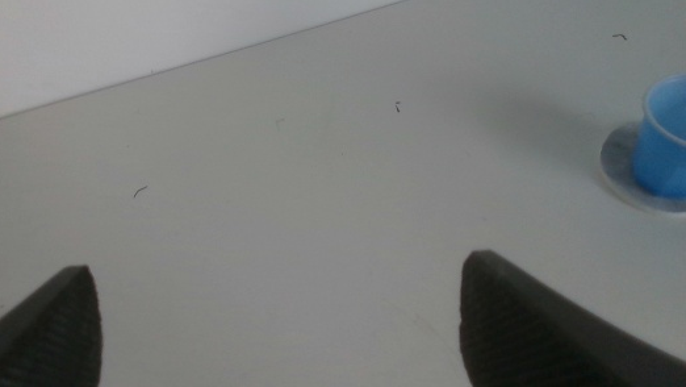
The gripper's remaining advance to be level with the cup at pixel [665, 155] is 29.3 cm.
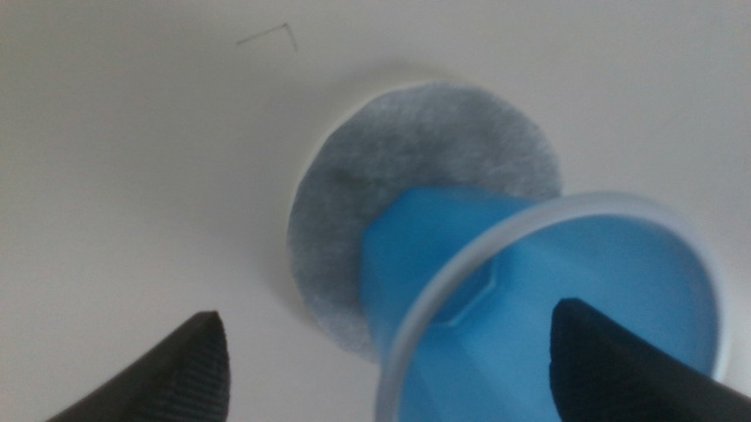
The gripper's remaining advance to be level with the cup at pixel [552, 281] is 7.1 cm.
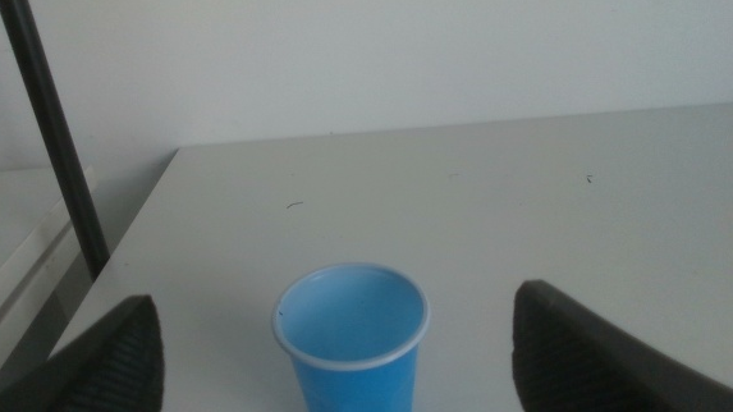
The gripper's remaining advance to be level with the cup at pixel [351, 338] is 17.6 cm.
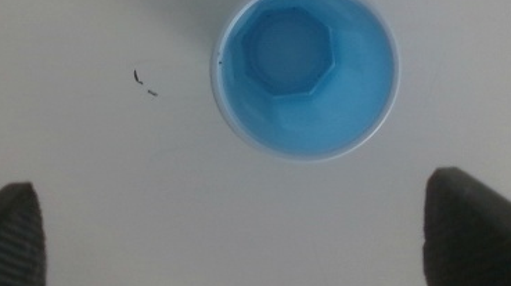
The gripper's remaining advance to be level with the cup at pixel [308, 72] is 19.1 cm.
